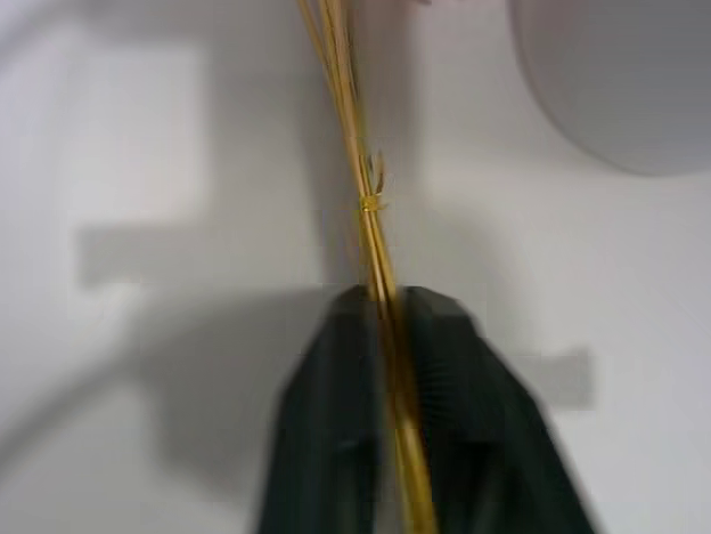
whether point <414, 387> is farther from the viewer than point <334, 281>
no
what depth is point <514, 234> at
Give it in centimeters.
11.8 cm
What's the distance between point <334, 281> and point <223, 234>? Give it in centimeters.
3.2 cm
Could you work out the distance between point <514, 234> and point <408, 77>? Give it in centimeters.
5.1 cm
